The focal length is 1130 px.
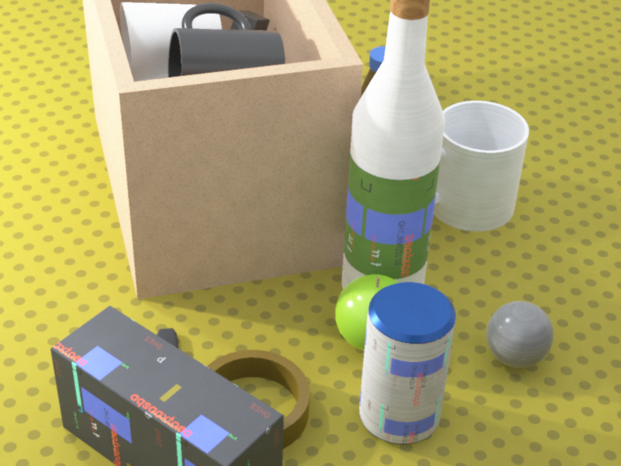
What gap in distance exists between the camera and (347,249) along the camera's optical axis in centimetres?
100.7

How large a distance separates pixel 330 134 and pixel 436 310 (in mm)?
199

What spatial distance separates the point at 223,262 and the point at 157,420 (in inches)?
9.90

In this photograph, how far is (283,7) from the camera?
1111 millimetres

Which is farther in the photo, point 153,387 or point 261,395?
point 261,395

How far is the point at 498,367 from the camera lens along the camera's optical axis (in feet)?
3.193

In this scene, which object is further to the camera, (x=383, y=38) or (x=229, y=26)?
(x=383, y=38)

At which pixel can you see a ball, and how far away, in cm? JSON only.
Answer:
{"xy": [519, 334], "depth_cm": 93.7}

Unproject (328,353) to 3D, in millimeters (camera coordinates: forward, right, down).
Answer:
(980, 16, 104)

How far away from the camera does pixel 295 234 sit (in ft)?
3.367

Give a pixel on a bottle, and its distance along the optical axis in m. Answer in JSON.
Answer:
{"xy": [394, 158], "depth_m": 0.912}

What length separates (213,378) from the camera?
0.830 meters

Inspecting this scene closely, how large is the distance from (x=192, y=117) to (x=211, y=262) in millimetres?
158

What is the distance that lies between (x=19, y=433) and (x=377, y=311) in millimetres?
305

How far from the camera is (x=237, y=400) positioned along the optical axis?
32.07 inches

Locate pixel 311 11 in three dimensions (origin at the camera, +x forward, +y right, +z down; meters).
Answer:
(1.009, 0.001, -0.197)

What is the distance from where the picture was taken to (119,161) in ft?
3.249

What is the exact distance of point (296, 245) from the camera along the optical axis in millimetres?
1036

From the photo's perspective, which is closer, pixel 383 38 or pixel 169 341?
pixel 169 341
